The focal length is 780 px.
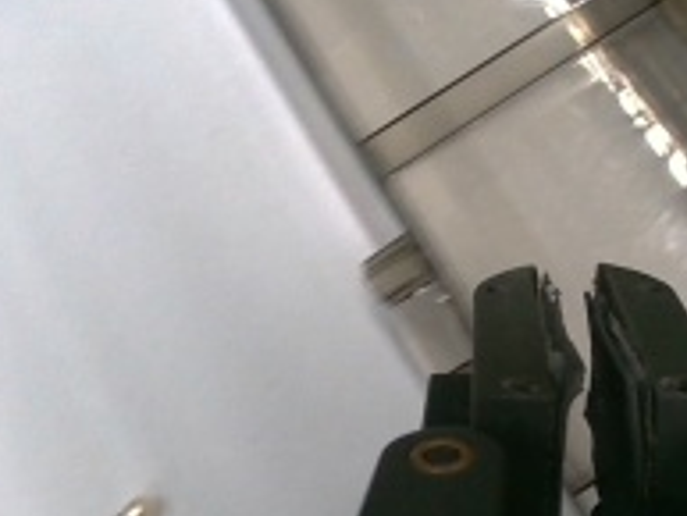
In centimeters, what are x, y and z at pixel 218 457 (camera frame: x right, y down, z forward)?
(-2.3, 3.9, 15.6)

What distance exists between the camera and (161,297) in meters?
0.17

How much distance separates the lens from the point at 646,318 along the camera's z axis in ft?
0.26

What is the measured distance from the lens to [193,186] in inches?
6.76

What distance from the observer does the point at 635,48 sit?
0.493ft

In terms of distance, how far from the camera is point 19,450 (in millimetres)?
168

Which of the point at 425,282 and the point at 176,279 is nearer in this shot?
the point at 425,282

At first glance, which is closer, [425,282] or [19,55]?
[425,282]

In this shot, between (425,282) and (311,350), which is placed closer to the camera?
(425,282)

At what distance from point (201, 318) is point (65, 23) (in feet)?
0.25

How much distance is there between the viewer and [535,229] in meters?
0.15

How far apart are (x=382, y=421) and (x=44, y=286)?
0.08m

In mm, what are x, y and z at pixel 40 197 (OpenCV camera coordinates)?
(-63, -13, 181)

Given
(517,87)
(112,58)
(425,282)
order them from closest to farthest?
(425,282), (517,87), (112,58)

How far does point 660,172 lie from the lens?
14.3cm

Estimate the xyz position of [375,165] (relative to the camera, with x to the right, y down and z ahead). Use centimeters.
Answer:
(0.7, -1.9, 16.1)

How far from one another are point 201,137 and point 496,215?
66 millimetres

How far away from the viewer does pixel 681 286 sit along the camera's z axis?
0.14 meters

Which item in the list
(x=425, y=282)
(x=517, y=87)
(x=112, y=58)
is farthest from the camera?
(x=112, y=58)

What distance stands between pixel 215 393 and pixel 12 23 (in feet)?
0.33

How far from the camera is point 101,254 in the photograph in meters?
0.17

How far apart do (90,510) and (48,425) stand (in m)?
0.02

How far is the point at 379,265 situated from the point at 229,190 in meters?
0.05
